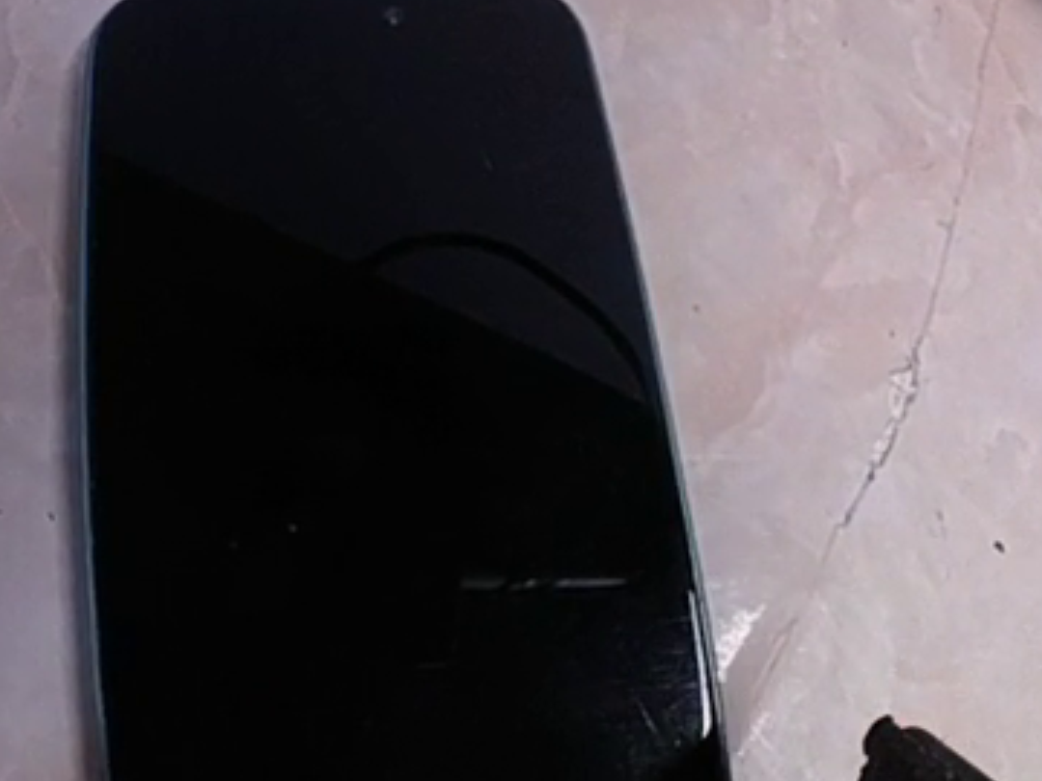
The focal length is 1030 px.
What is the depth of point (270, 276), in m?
0.127
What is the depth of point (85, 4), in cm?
14.8
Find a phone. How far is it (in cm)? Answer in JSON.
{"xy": [418, 756], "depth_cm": 10.7}
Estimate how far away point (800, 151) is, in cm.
15.6
